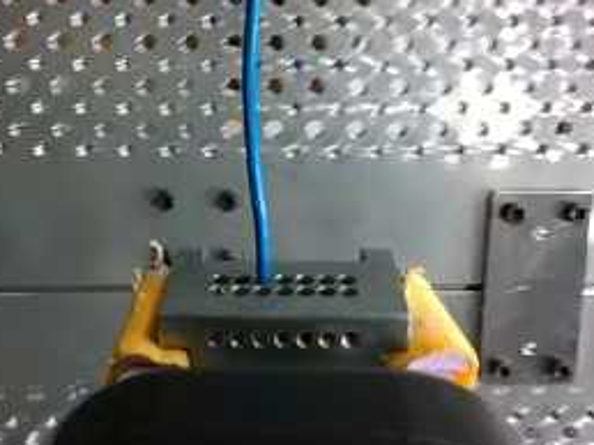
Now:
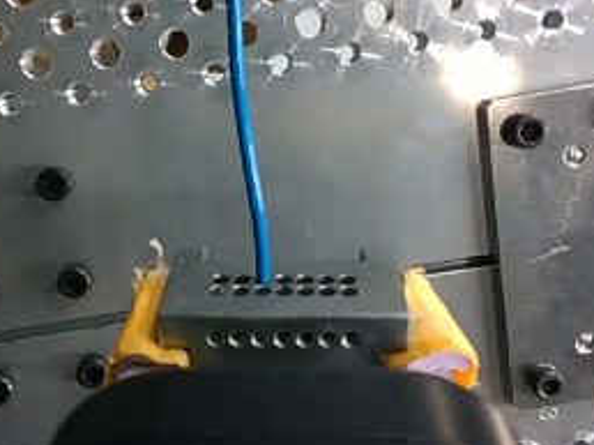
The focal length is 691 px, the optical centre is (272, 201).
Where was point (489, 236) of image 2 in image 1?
[481, 273]
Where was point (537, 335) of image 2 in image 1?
[500, 338]
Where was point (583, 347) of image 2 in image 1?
[528, 350]
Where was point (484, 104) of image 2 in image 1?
[491, 194]
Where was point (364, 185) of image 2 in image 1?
[410, 229]
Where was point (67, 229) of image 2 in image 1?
[226, 227]
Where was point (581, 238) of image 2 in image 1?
[537, 283]
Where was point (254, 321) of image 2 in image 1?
moved
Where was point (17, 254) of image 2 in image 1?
[192, 237]
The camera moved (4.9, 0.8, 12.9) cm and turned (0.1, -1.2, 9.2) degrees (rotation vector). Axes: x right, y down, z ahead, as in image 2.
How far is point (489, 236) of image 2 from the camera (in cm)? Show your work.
Match in image 1: (481, 273)
Lens distortion: small
Without the rotation = (481, 273) rotated by (-0.1, 1.2, -9.2) degrees = (506, 239)
Parallax in x = 506 − 489 = 17 px
Pixels from centre = 506 − 272 = 234 px
Depth = (focal length × move right − pixels from centre × move ahead) ÷ parallax = (691 × 4.9 − 234 × 12.9) ÷ 17 = (3385.9 − 3018.6) ÷ 17 = 367.3 ÷ 17 = 21.6 cm
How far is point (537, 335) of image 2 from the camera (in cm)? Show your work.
Match in image 1: (500, 338)
Lens distortion: small
Without the rotation = (500, 338) rotated by (-0.1, 1.2, -9.2) degrees = (535, 301)
Parallax in y = 301 − 335 = -34 px
Pixels from centre = 301 − 201 = 100 px
Depth = (focal length × move down − pixels from centre × move ahead) ÷ parallax = (691 × 0.8 − 100 × 12.9) ÷ (-34) = (552.8 − 1290) ÷ (-34) = -737.2 ÷ (-34) = 21.7 cm
